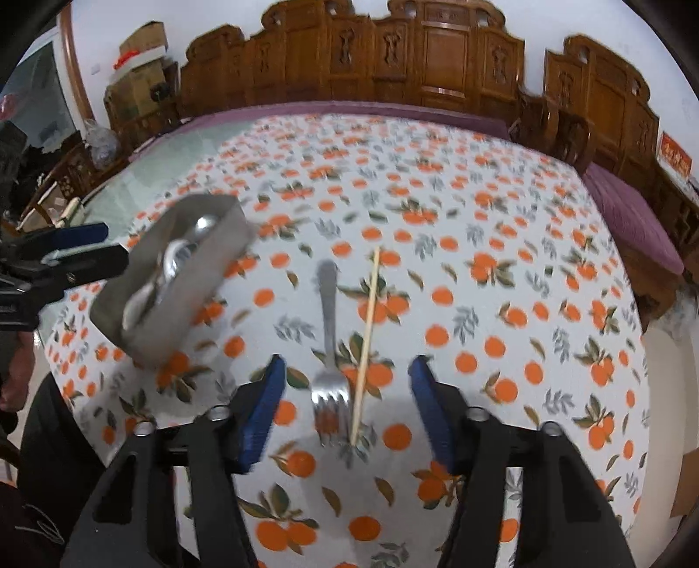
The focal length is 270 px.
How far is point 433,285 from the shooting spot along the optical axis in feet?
0.823

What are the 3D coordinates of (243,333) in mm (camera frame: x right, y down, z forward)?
(-96, 35, 234)

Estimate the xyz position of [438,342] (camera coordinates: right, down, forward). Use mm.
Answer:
(77, 40, 216)

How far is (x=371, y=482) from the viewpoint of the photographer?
0.510ft

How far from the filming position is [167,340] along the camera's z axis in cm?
21.0

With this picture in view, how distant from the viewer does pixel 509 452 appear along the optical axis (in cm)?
5.4

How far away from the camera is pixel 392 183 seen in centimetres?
36.0

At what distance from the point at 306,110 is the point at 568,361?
1262 millimetres

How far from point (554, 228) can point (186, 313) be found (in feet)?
1.548

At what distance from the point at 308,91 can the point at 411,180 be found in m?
1.166

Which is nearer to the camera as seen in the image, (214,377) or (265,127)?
(214,377)

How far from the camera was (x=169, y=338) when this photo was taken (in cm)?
21.2

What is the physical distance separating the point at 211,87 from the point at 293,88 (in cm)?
67.2

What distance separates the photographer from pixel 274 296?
25.7 cm

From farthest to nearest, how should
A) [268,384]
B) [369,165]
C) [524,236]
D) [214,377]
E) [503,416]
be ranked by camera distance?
[369,165]
[524,236]
[214,377]
[503,416]
[268,384]

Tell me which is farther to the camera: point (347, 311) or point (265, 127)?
point (265, 127)

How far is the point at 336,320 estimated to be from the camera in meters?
0.236
